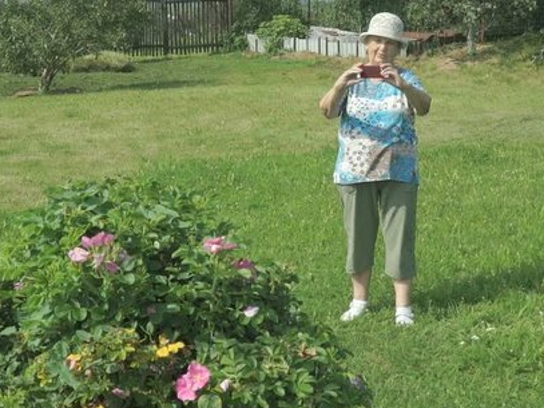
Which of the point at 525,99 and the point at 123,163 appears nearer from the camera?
the point at 123,163

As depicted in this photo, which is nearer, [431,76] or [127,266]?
[127,266]

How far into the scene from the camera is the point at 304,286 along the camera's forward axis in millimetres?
6059

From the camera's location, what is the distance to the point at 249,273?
3287 mm

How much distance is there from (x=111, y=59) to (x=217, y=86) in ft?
22.4

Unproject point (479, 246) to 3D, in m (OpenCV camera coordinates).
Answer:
(1.42, 0.29, 6.78)

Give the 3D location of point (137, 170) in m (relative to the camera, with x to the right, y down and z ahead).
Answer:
(-1.45, -0.36, 10.66)

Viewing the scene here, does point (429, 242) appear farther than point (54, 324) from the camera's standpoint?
Yes

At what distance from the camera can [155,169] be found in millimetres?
10414

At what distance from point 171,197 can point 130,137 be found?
32.3 ft

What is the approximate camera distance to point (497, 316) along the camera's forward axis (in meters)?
5.33

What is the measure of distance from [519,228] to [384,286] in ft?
5.39

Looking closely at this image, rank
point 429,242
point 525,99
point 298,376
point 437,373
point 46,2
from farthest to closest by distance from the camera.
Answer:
point 46,2 → point 525,99 → point 429,242 → point 437,373 → point 298,376

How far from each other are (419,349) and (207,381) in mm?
2181

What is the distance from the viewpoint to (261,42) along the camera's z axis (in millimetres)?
29233

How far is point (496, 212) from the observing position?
7.78m

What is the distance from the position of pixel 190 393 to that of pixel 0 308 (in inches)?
37.4

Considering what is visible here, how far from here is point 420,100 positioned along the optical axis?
5.15 m

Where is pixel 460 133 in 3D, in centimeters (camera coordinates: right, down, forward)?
(248, -93, 1300)

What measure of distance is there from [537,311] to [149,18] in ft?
62.1

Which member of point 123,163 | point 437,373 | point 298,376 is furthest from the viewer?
point 123,163

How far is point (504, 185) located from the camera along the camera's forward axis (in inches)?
348

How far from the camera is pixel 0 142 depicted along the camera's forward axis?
13170mm
